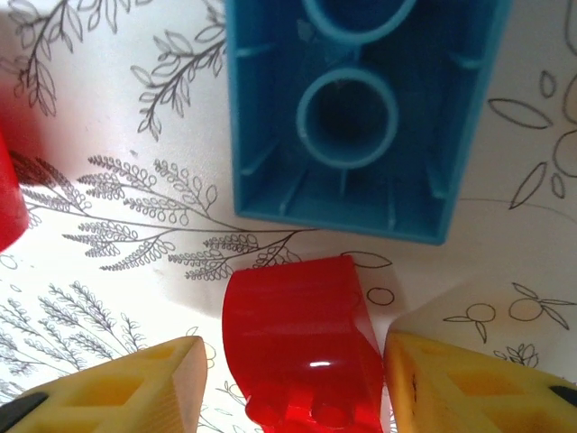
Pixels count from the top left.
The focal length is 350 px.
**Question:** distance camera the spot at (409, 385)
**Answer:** 3.0 inches

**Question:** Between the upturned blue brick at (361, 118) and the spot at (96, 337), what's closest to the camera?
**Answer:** The upturned blue brick at (361, 118)

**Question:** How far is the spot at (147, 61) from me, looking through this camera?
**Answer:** 2.8 inches

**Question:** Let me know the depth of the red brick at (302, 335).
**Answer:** 3.0 inches

